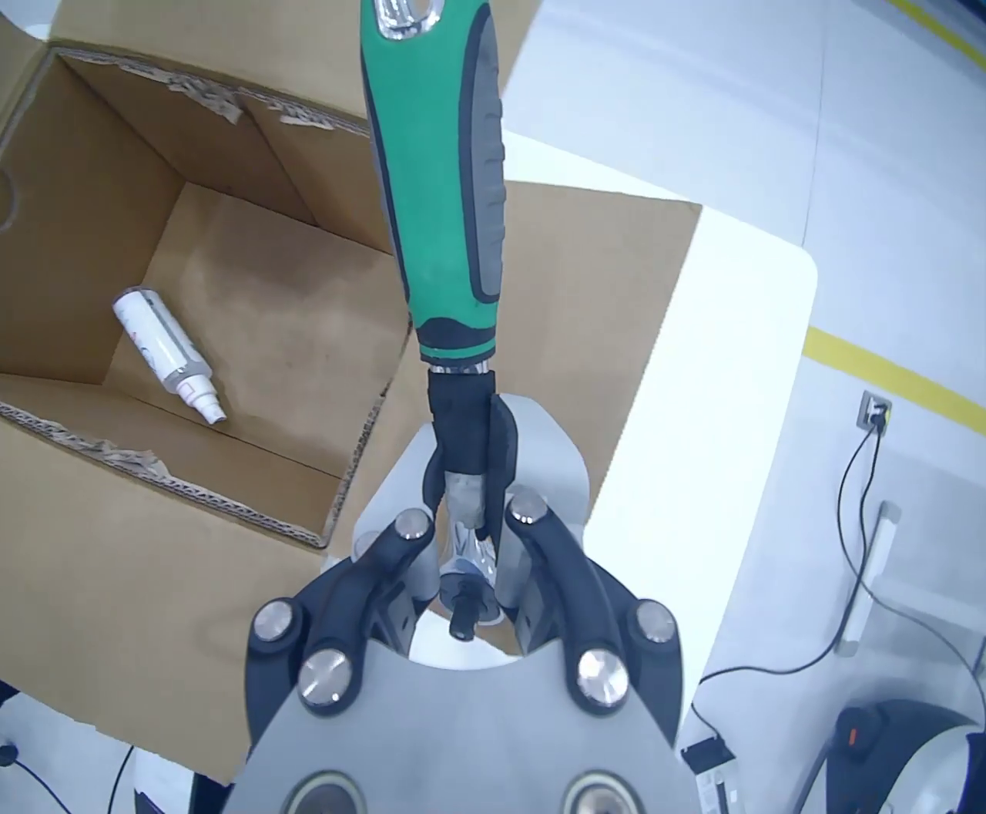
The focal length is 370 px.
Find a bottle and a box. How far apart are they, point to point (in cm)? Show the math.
Bottle: pixel (145, 317), depth ≈ 31.0 cm
Box: pixel (193, 153), depth ≈ 28.7 cm
Offset in the image plane ≈ 14.4 cm
Depth offset = 31.0 − 28.7 = 2.3 cm
Straight-line distance = √(offset in the image plane² + depth offset²) = √(14.4² + 2.3²) = 14.6 cm
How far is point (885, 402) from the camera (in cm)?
106.4
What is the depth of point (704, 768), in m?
0.88
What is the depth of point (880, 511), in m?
1.05
